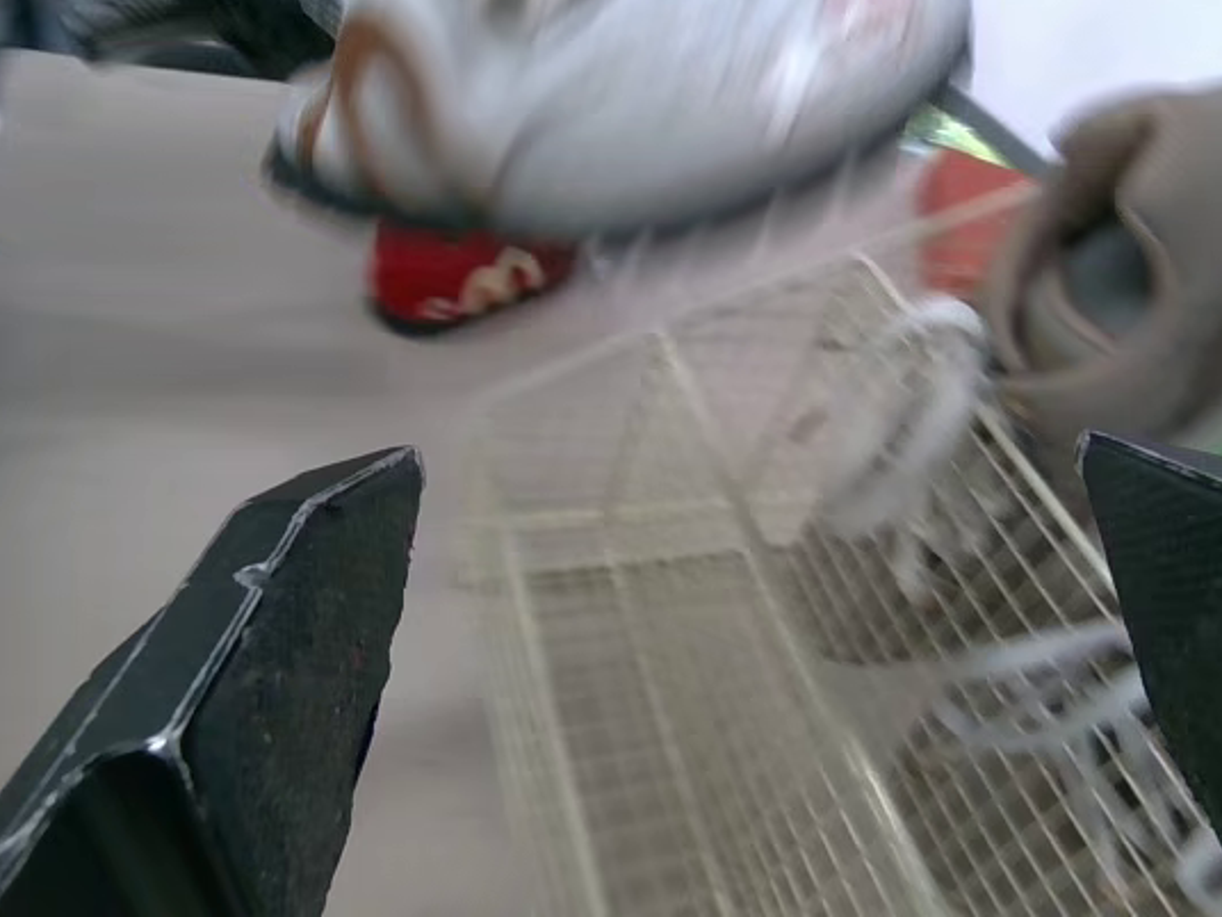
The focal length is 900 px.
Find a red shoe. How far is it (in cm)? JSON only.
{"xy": [436, 283], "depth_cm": 44.6}
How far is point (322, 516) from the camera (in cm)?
7.6
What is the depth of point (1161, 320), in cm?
22.7
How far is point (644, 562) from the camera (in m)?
0.390
